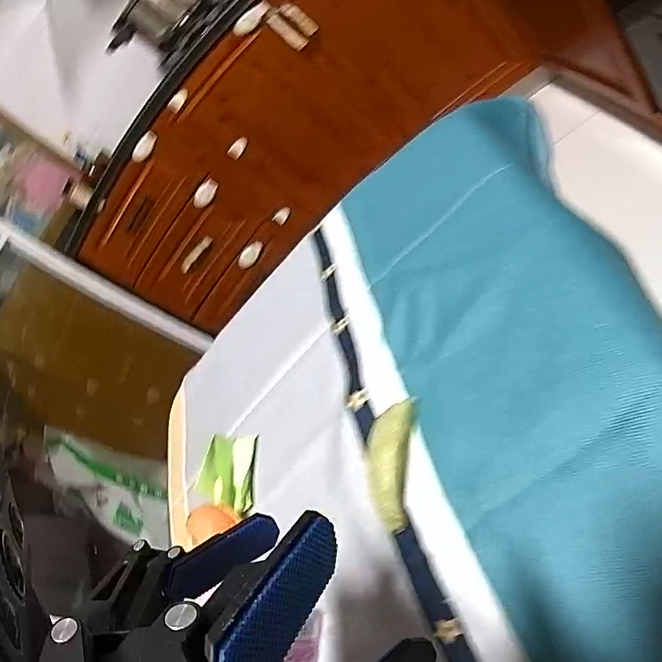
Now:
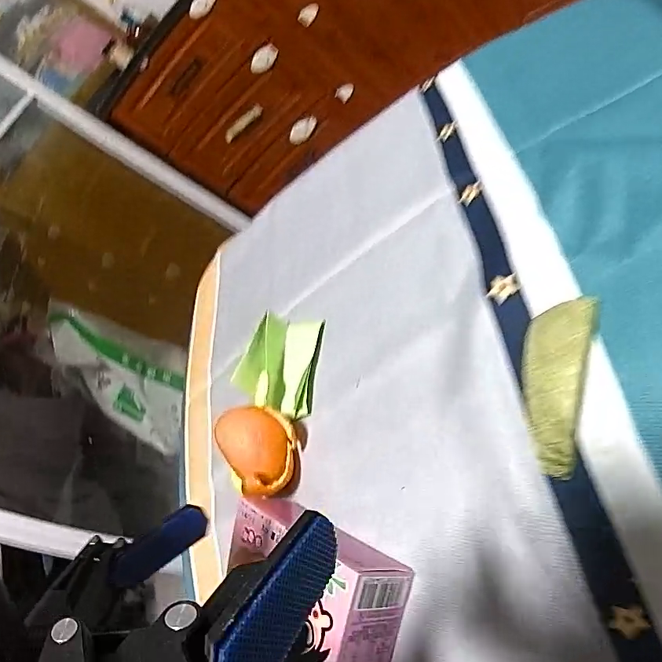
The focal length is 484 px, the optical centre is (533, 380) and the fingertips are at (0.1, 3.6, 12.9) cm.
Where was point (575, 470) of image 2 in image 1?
[404, 525]
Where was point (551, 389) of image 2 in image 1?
[380, 470]
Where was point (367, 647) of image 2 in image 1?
out of view
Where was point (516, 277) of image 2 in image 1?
[365, 390]
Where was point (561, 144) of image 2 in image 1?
[398, 274]
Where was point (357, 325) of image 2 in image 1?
[277, 437]
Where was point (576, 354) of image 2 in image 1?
[394, 441]
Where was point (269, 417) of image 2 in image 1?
[222, 512]
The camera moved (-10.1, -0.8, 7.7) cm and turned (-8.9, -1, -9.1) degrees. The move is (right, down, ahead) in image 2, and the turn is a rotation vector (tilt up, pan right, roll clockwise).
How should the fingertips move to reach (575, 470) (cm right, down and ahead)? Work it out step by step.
Match in image 1: (404, 525)
Lens distortion: small
With the camera's turn undone = (404, 525) rotated by (8.9, 1, 9.1) degrees = (402, 425)
Parallax in x = 402 - 575 = -173 px
Pixels from centre = 402 - 533 = -131 px
Depth = (focal length × move right - pixels from centre × move ahead) / parallax = (484 × (-10.1) - (-131) × 7.7) / (-173) = (-4888.4 - (-1008.7)) / (-173) = -3879.7 / (-173) = 22.4 cm
Right of the camera = (x - centre x) × depth / focal length = (575 - 533) × 22.4 / 484 = 1.9 cm
Down from the camera = (y - centre y) × depth / focal length = (470 - 380) × 22.4 / 484 = 4.2 cm
Offset = (right, down, depth) - fingertips = (1.9, 4.2, 22.4) - (0.1, 3.6, 12.9) = (1.8, 0.6, 9.5) cm
Would closing now pinch that exact spot? no
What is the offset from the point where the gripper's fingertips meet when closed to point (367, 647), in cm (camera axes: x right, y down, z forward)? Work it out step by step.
Match in image 1: out of view, so can't triangulate
Depth ≈ 20.6 cm
Right of the camera ≈ -8.3 cm
Down from the camera ≈ 13.4 cm
Offset = (right, down, depth) - fingertips = (-8.3, 13.4, 20.6) - (0.1, 3.6, 12.9) = (-8.4, 9.8, 7.7) cm
Would closing now pinch that exact spot? no
